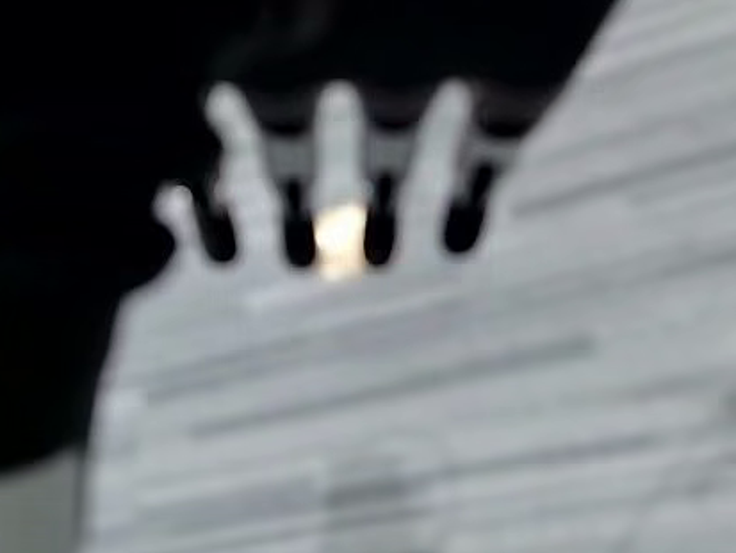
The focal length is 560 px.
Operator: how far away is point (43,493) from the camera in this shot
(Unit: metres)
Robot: Looks like 0.082 metres.
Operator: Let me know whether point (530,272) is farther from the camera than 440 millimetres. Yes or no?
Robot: yes
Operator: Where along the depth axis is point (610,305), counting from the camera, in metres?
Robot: The depth is 0.583 metres.
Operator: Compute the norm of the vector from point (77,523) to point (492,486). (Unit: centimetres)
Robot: Estimated: 49.9 centimetres.
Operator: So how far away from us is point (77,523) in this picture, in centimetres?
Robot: About 9.1 centimetres.
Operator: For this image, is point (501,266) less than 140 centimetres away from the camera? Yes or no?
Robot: yes
